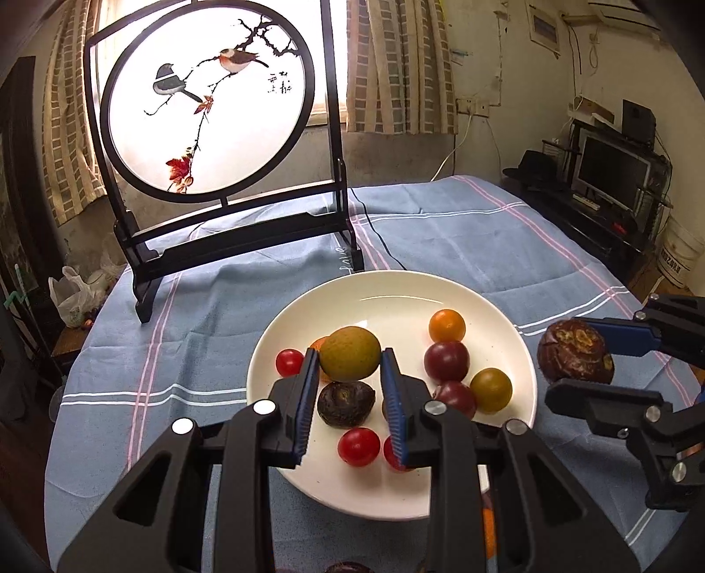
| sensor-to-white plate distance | 0.30 m. |
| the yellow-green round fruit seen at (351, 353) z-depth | 0.11 m. |
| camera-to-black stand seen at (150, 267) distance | 0.35 m. |
